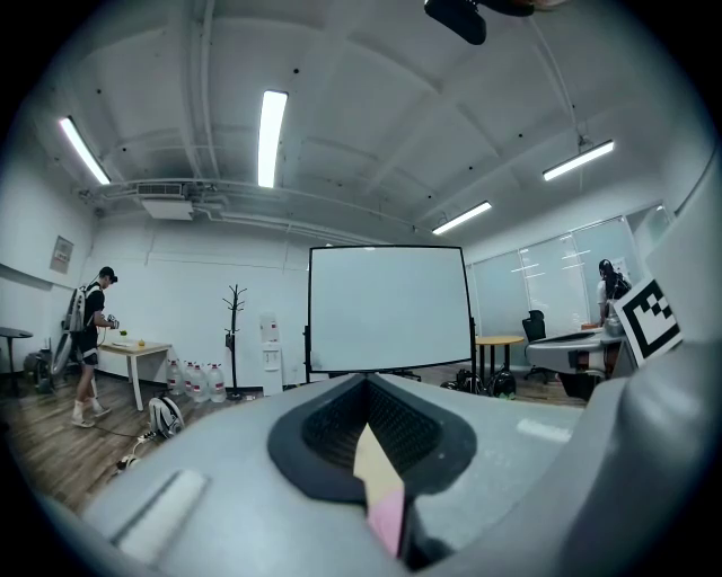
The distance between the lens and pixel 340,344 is 1.11 meters.
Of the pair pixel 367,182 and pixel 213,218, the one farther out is pixel 367,182.
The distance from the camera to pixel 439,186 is 2.94 meters.
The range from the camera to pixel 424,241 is 4.41 meters.
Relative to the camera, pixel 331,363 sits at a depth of 1.08 meters.
